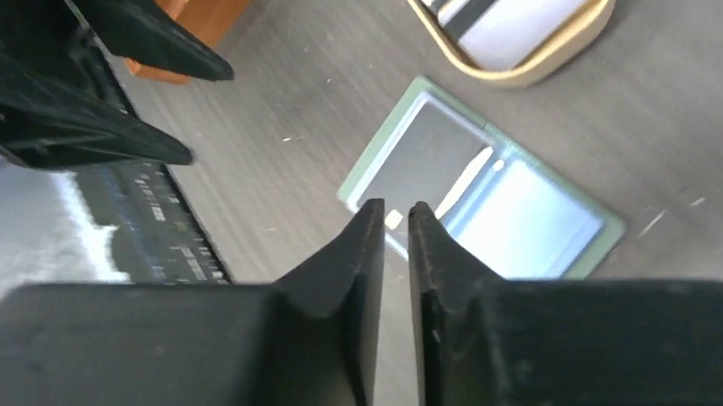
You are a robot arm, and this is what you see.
the tan tray seen at 533,69 distance (gripper tips):
0.136 metres
the holder seen at 538,214 camera depth:
0.277 metres
lateral correction for the holder seen at 538,214:
right
